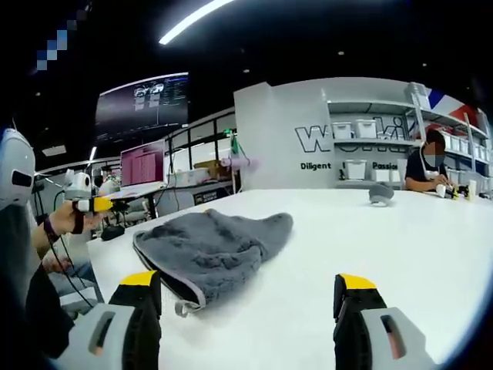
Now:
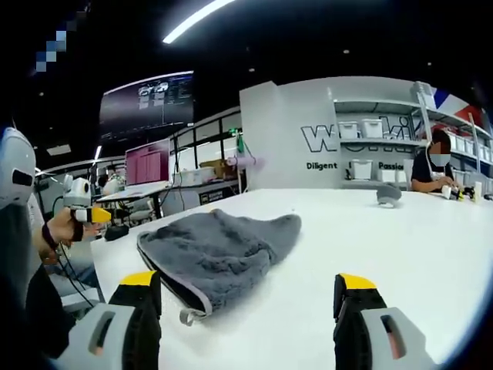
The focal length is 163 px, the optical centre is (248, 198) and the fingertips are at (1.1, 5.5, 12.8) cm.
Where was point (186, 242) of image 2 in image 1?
[180, 240]
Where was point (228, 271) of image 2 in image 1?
[221, 266]
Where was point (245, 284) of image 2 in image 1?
[237, 279]
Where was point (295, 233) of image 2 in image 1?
[287, 231]
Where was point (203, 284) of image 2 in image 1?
[197, 278]
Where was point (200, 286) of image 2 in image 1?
[195, 280]
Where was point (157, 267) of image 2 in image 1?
[154, 265]
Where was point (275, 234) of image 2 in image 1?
[267, 232]
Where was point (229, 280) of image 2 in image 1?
[221, 275]
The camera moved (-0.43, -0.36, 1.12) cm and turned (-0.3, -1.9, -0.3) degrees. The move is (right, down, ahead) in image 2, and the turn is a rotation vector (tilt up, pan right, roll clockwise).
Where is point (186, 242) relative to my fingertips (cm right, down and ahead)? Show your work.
Match in image 1: (180, 240)
Lens distortion: small
With the camera's turn undone = (180, 240) rotated by (0.3, 1.9, 0.3) degrees = (186, 238)
Disparity in y = 238 − 242 = -4 px, too small to triangulate
Depth by eye ≈ 32.3 cm
Right of the camera ≈ -13.3 cm
Down from the camera ≈ 9.5 cm
Offset = (right, down, depth) − fingertips = (-13.3, 9.5, 32.3) − (1.1, 5.5, 12.8) = (-14.4, 4.0, 19.5) cm
Is that point where the fingertips would close? no
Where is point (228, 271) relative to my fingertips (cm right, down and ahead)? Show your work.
Match in image 1: (221, 266)
Lens distortion: small
With the camera's turn undone = (221, 266) rotated by (0.3, 1.9, 0.3) degrees = (226, 265)
Disparity in y = 265 − 271 = -6 px, too small to triangulate
Depth by eye ≈ 20.9 cm
Right of the camera ≈ -2.7 cm
Down from the camera ≈ 10.2 cm
Offset = (right, down, depth) − fingertips = (-2.7, 10.2, 20.9) − (1.1, 5.5, 12.8) = (-3.8, 4.7, 8.1) cm
Is that point where the fingertips would close? no
